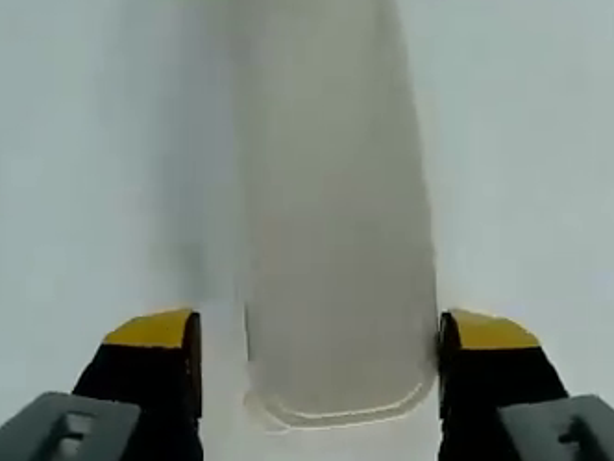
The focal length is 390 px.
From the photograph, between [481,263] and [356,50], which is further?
[481,263]

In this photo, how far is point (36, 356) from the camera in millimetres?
130

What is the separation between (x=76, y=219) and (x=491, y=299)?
0.534 ft

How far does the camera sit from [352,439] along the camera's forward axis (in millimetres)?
135

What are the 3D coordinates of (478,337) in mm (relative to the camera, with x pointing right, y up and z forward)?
(44, -30, 94)

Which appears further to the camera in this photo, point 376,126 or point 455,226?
point 455,226

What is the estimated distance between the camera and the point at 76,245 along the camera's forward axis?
133 millimetres

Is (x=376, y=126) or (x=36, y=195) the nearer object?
(x=376, y=126)

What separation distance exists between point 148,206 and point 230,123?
0.044 metres

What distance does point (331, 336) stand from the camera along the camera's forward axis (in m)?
0.105

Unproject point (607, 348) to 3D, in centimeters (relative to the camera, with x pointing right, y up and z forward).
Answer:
(14.1, -6.7, 14.2)

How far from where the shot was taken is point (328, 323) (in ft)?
0.344

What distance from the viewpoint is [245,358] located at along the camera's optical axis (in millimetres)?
135

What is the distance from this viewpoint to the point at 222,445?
0.132 meters

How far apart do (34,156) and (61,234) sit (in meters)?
0.037

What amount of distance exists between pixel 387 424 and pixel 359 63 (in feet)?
0.426

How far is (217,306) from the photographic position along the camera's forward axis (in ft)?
0.443

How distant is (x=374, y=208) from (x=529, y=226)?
0.082 metres

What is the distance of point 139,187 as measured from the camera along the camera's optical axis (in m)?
0.136

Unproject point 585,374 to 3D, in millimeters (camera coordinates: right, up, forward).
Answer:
(127, -76, 141)

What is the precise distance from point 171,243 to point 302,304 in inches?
2.27
